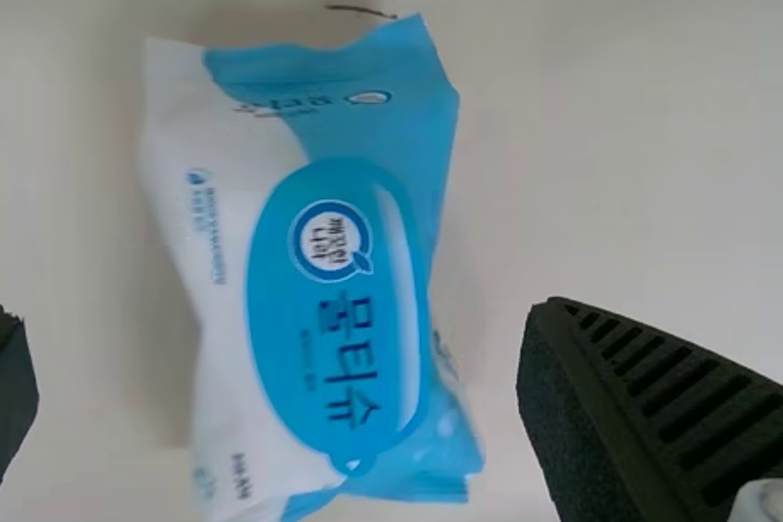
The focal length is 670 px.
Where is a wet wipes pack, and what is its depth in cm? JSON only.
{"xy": [294, 161], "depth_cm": 16.1}
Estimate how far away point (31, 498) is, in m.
0.212
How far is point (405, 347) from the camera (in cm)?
17.0
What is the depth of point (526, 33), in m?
0.217
